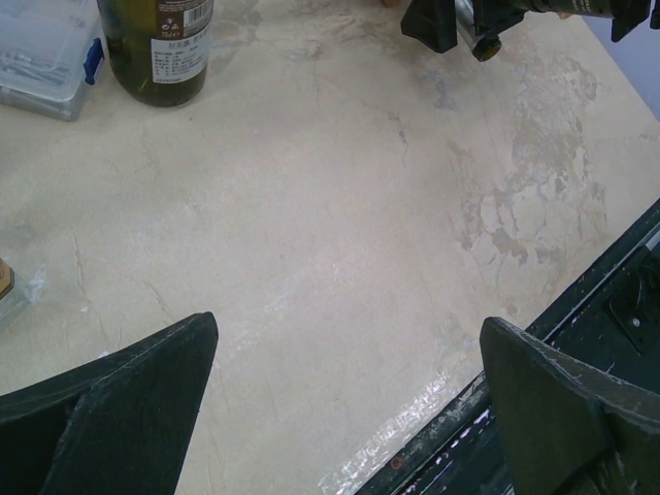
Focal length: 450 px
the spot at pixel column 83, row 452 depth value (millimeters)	82
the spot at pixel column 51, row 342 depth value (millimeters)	310
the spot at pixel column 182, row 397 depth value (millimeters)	123
